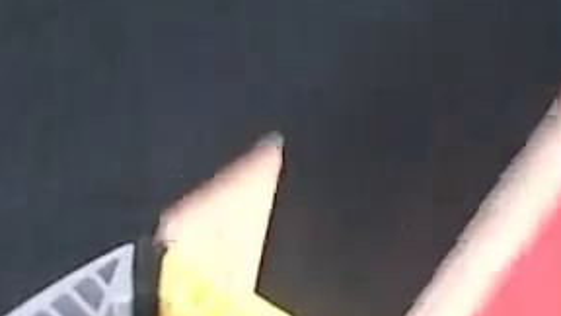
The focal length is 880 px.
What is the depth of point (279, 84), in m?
0.203
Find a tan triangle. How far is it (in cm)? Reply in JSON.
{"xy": [221, 223], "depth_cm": 20.7}
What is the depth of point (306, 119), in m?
0.206
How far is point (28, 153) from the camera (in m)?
0.198
